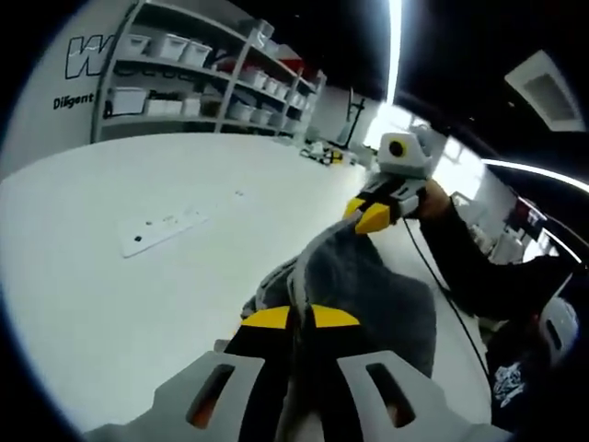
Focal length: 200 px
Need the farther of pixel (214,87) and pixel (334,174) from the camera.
Pixel (214,87)

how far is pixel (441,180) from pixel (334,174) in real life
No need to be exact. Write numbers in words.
Five hundred fifty-two centimetres

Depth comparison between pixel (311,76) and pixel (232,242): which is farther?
Pixel (311,76)

